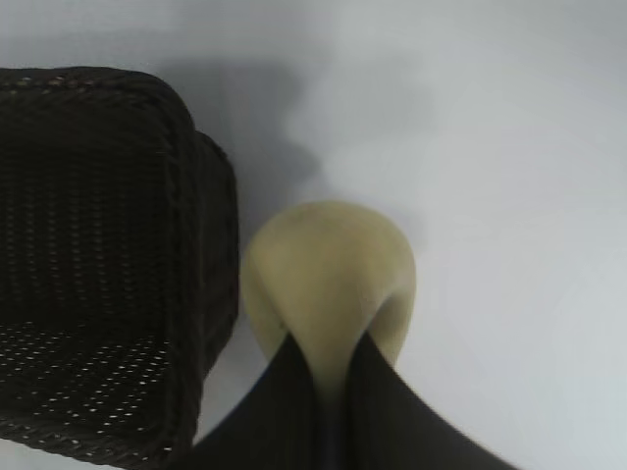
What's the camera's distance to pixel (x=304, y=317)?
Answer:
11.7 cm
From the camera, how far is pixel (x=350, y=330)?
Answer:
11.0 cm
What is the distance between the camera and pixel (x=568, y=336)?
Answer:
27.4 cm
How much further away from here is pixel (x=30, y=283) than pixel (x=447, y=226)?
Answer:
6.4 cm
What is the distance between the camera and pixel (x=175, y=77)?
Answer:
31.5 cm
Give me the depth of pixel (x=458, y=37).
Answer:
27.4 cm
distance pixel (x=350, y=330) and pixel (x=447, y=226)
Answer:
18.7 cm
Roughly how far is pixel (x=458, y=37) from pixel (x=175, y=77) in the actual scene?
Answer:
16.8 cm
